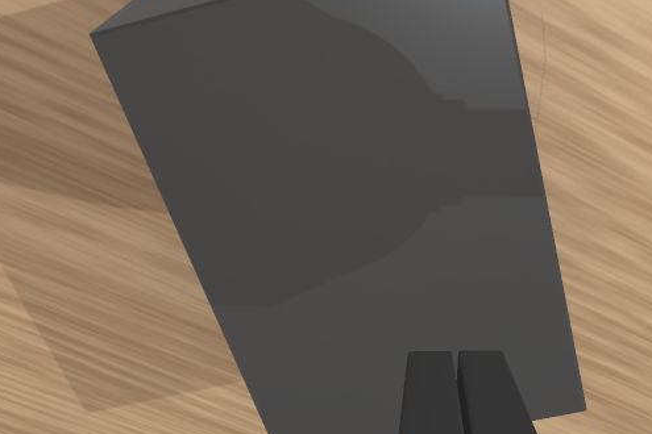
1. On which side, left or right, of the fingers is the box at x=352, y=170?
left
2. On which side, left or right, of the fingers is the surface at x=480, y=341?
right
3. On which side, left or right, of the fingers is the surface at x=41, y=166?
left
